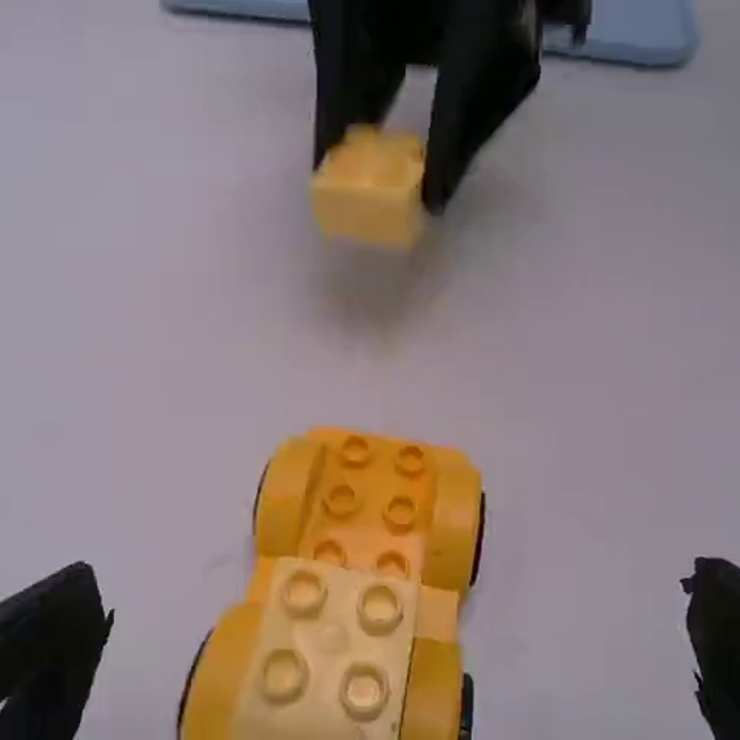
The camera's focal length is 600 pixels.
Question: Side of the seated block near x=329, y=654 with respect to the end effector: left or right? Format: JSON
Answer: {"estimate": "left"}

Question: Is the seated block near x=329, y=654 still farther away than 2.6 cm along the line the tool tip is pointing? Format: JSON
Answer: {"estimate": false}

Question: Up or down, and how much, to bring the fingers in line with the seated block near x=329, y=654 in the wrist camera picture? Give it in cm. Format: JSON Use signs: + is up.
Answer: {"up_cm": -3.2}

